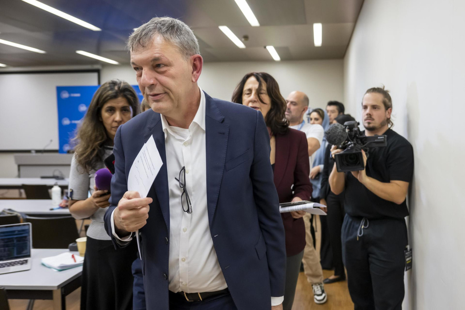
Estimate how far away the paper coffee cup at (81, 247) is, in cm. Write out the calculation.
Edges: (81, 237), (81, 256)
Real span ≈ 12.2 cm
Span in pixels = 256 - 237 = 19 px
Focal length ≈ 380 px
Distance = focal length × real span / span in pixels = 380 × 12.2 / 19 = 244.0 cm
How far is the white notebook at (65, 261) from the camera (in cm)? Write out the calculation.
Edges: (45, 266), (83, 256)
Real span ≈ 23.3 cm
Span in pixels = √((83 - 45)² + (266 - 256)²) = 39 px
Distance = focal length × real span / span in pixels = 380 × 23.3 / 39 = 227.0 cm
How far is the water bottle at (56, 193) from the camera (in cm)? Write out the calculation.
Edges: (55, 183), (57, 207)
Real span ≈ 27.9 cm
Span in pixels = √((57 - 55)² + (207 - 183)²) = 24 px
Distance = focal length × real span / span in pixels = 380 × 27.9 / 24 = 441.8 cm
